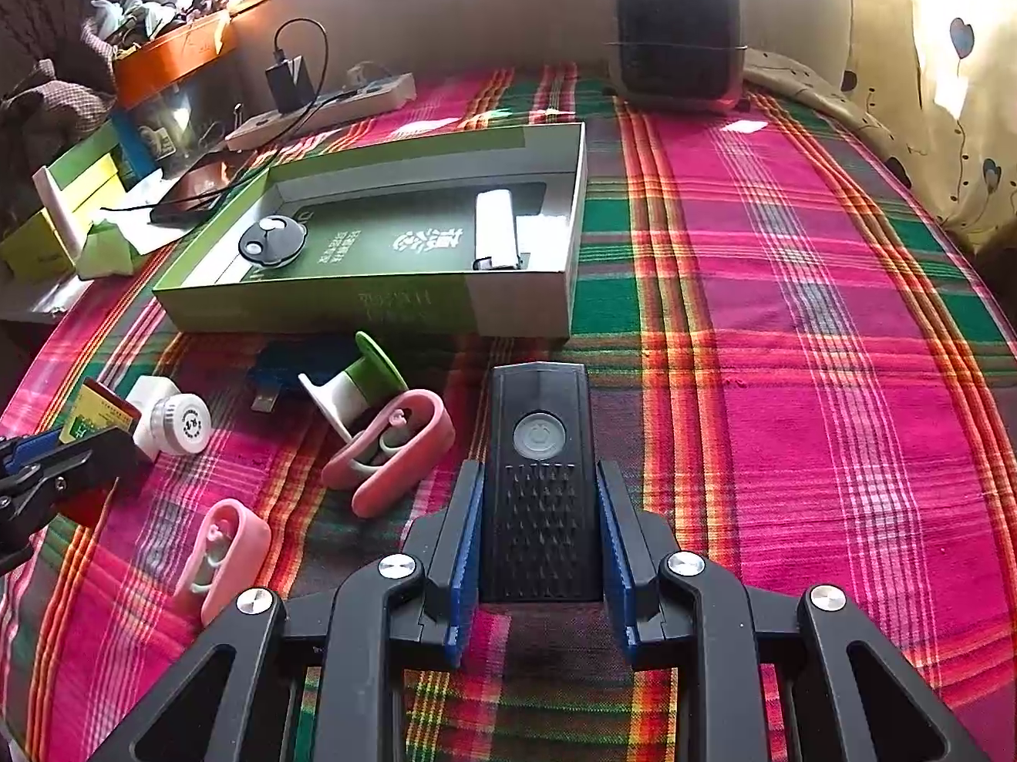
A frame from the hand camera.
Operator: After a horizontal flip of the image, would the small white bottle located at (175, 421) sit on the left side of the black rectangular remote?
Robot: no
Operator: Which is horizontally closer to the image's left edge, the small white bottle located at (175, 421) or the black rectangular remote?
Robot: the small white bottle
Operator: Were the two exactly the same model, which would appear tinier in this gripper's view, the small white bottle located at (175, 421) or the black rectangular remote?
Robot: the small white bottle
